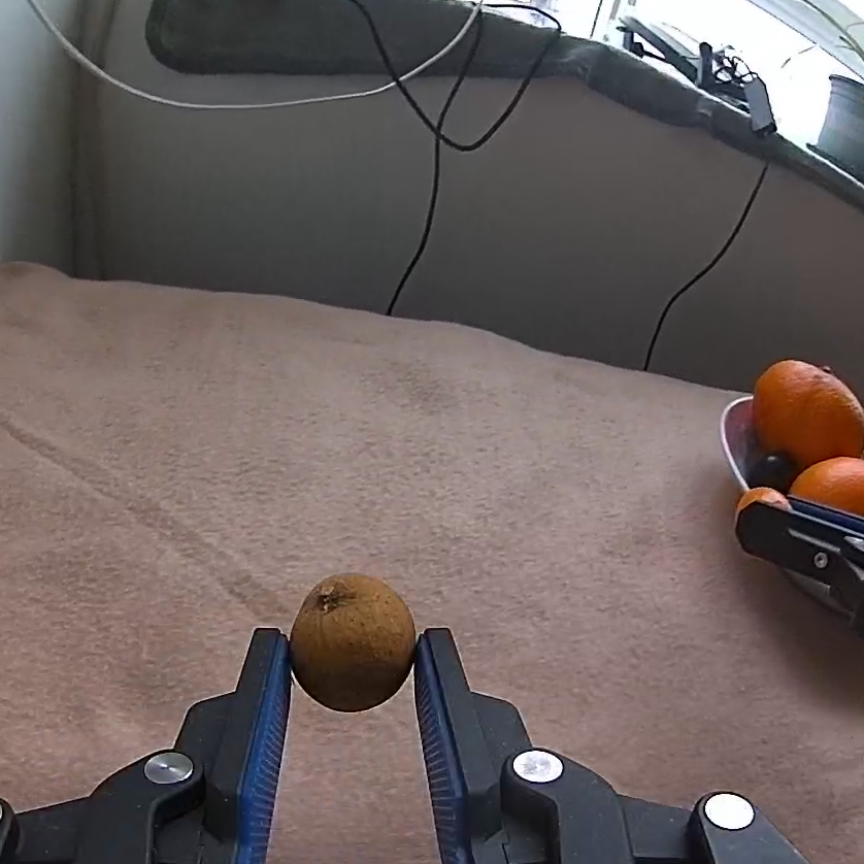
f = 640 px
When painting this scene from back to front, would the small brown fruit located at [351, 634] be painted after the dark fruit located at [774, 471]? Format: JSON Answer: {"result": "yes"}
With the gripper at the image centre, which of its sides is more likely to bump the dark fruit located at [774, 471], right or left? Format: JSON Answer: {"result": "right"}
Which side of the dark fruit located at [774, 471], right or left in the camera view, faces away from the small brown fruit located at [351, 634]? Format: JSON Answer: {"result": "right"}
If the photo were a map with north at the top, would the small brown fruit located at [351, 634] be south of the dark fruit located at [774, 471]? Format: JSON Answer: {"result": "yes"}
